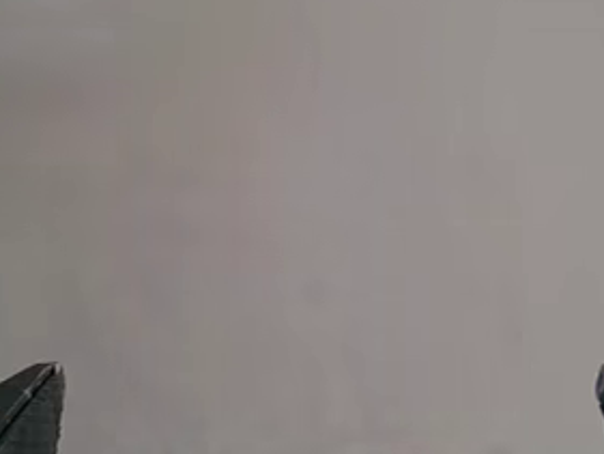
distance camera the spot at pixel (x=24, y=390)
approximately 3.7 in
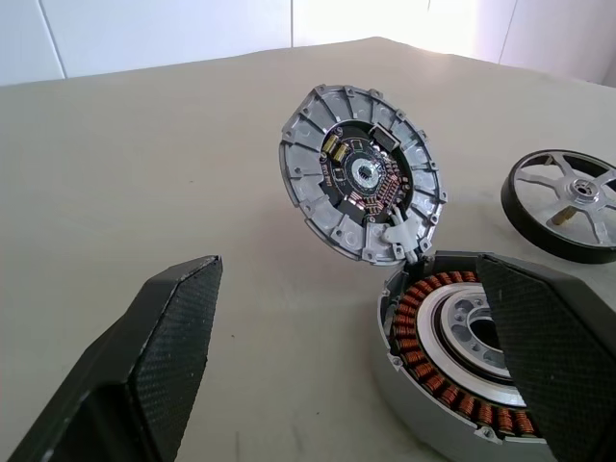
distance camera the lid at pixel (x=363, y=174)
approximately 6.3 in
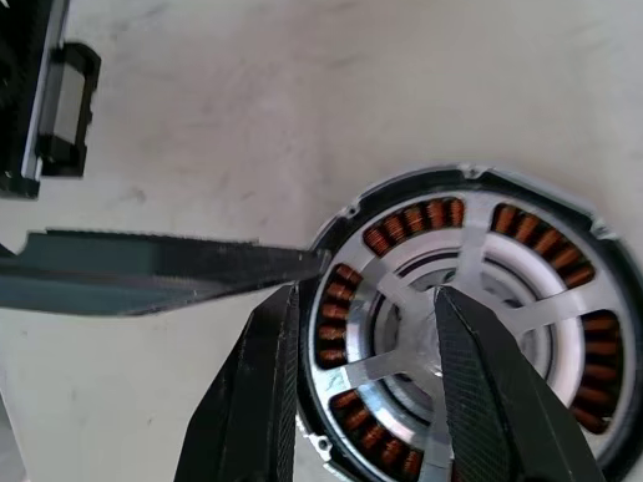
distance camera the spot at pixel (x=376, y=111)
approximately 6.7 in
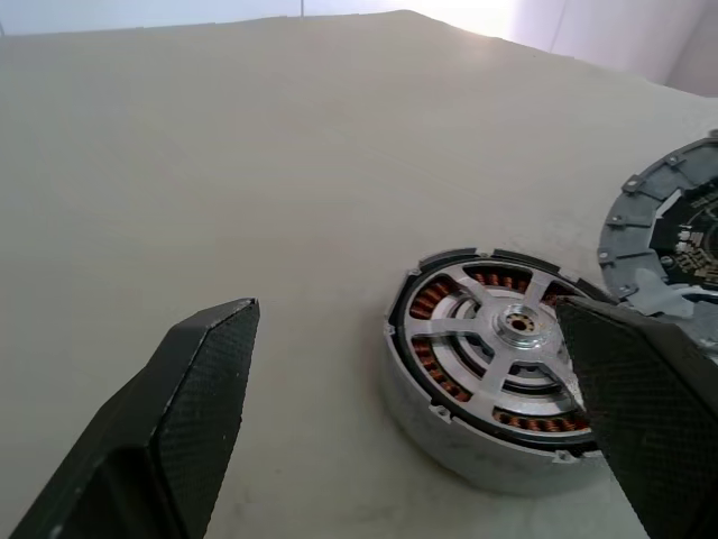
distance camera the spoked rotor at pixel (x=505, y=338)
approximately 6.2 in
